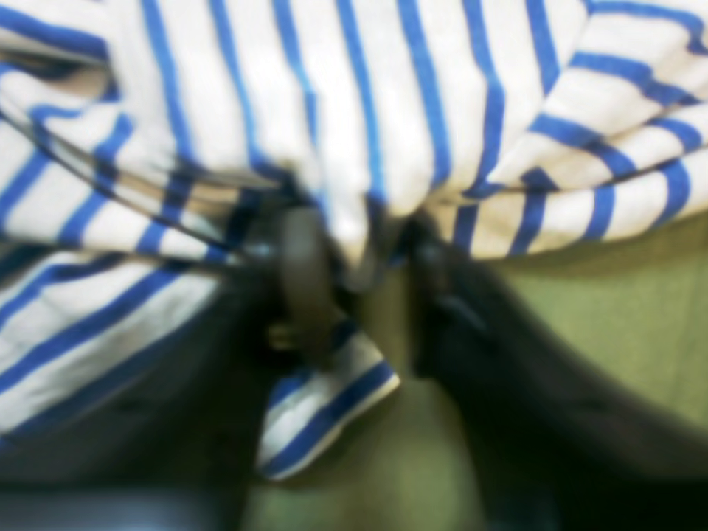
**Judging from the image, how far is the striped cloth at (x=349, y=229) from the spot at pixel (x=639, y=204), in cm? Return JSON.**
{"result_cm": 7.6}

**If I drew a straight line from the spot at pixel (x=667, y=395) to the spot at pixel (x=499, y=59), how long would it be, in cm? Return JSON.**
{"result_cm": 10.9}

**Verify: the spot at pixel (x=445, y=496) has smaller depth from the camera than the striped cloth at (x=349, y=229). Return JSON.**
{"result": false}

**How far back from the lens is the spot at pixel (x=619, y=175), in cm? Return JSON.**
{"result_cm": 10.4}

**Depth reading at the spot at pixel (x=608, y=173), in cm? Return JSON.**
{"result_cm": 10.3}

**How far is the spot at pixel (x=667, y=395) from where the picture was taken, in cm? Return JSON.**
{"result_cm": 11.8}

